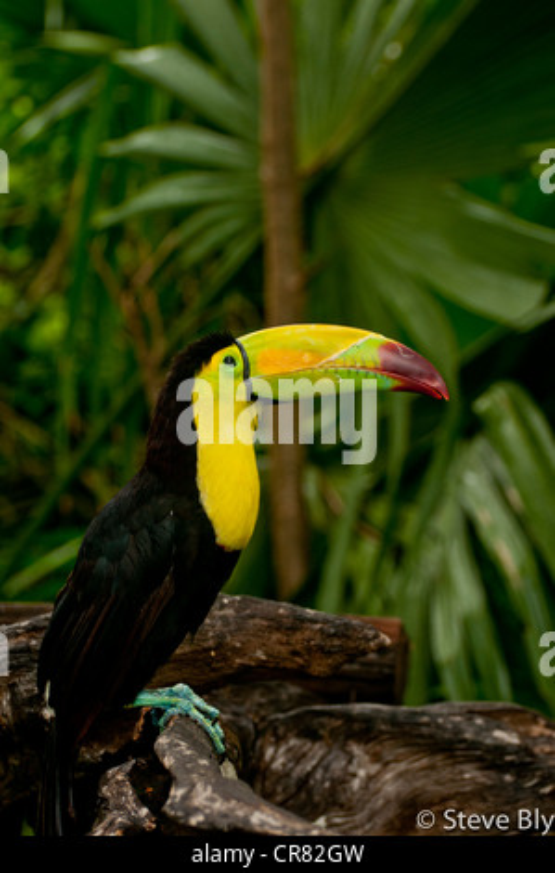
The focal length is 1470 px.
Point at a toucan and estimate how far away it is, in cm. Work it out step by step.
Position in the image: (182, 528)
Edge pixels: (38, 829), (312, 324)
Apparent size = sqrt((312 - 38)**2 + (829 - 324)**2) = 575 px
Physical size ~ 40.0 cm
Distance from the camera = focal length * physical size / apparent size = 1470 * 40.0 / 575 = 102.3 cm
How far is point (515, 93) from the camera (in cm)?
143.6
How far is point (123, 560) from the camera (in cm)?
101.5
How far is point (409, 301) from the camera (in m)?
1.449
